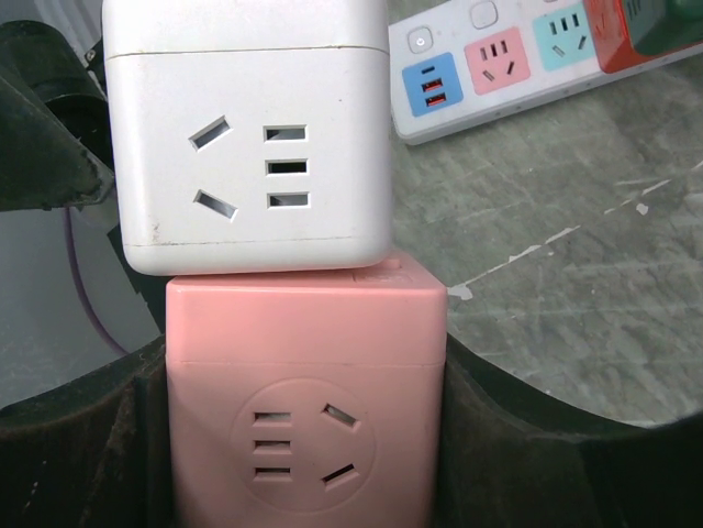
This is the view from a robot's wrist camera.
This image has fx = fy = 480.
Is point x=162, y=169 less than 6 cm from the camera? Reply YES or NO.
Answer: NO
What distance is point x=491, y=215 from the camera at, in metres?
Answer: 0.341 m
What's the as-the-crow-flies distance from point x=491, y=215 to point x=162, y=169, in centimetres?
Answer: 28.6 cm
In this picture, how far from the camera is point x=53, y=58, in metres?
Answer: 0.298 m
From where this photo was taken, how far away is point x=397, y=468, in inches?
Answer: 3.9 in
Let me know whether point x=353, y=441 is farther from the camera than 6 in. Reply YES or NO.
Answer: NO
